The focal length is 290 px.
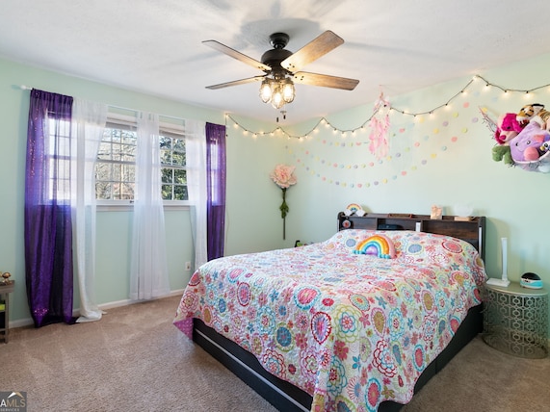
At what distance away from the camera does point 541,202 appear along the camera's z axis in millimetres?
2520

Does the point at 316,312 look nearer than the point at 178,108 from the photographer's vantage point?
Yes

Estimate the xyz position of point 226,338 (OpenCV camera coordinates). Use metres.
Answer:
(-0.35, 0.98, 2.11)

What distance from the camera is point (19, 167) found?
9.05 ft

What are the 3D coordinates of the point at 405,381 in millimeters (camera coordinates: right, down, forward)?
(684, 919, 1501)

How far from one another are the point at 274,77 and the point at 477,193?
2.30m

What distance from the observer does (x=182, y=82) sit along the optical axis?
3.13 metres

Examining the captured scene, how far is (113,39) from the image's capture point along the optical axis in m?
2.31

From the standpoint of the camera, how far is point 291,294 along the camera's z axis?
171 centimetres

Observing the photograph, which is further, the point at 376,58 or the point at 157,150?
the point at 157,150

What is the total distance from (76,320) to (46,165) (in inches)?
62.8

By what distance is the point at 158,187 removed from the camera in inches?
139

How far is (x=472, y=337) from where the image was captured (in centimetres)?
257

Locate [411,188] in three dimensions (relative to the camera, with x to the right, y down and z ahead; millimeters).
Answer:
(1593, -206, 3350)

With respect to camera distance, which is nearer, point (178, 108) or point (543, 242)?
point (543, 242)

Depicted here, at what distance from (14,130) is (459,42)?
13.3 feet

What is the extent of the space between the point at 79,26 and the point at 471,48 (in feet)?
10.2

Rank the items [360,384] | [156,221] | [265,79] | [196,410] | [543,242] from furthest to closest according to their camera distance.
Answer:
[156,221] > [543,242] > [265,79] > [196,410] > [360,384]

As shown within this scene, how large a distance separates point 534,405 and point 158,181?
12.5 ft

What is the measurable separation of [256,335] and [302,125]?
3581 millimetres

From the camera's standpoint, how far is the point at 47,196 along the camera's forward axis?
2824 mm

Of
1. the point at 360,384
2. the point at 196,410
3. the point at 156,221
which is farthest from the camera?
the point at 156,221

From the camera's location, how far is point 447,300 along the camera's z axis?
2.06 m
